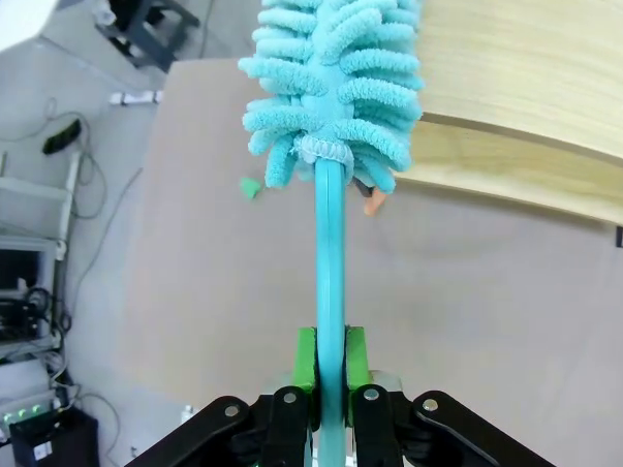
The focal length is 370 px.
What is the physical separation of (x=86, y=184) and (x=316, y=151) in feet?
6.777

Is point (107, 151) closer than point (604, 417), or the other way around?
point (604, 417)

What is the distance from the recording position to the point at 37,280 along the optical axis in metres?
1.584

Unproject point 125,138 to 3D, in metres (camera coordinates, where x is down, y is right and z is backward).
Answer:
(-0.488, -0.954, -1.723)

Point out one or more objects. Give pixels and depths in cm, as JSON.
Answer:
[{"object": "duster", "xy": [331, 82], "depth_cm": 12.5}]

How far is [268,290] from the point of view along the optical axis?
558 mm

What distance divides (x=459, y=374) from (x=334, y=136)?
0.473 meters

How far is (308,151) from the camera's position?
123 millimetres

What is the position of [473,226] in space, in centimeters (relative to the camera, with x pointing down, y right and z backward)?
(-1.0, 22.7, -49.2)

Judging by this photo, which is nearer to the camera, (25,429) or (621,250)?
(621,250)

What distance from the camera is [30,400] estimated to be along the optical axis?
1.487 meters

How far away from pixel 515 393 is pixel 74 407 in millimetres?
2169

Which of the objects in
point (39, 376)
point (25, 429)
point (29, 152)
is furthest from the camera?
point (29, 152)

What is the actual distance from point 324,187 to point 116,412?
2030 mm

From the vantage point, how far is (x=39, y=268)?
1597 millimetres

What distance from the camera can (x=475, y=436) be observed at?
0.085m

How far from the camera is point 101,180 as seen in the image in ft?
5.714

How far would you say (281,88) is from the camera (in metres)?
0.127
